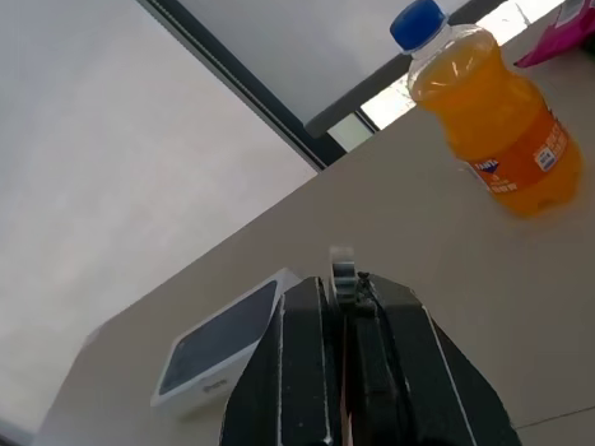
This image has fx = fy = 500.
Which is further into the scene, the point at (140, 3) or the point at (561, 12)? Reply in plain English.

Comparing the point at (140, 3) with the point at (561, 12), the object at greater depth is the point at (140, 3).

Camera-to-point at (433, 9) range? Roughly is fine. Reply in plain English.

The camera is separated from the point at (433, 9) by 28 centimeters.

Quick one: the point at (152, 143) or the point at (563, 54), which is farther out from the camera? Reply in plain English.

Between the point at (563, 54) and the point at (152, 143), the more distant from the lens is the point at (152, 143).

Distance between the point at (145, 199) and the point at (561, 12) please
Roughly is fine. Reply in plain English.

The actual distance between the point at (145, 199) and the point at (561, 12) is close to 74 centimeters.

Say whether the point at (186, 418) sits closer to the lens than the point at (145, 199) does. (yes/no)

Yes.

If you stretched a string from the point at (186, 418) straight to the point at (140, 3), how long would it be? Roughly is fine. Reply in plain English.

The distance of the point at (186, 418) from the point at (140, 3) is about 59 centimeters.

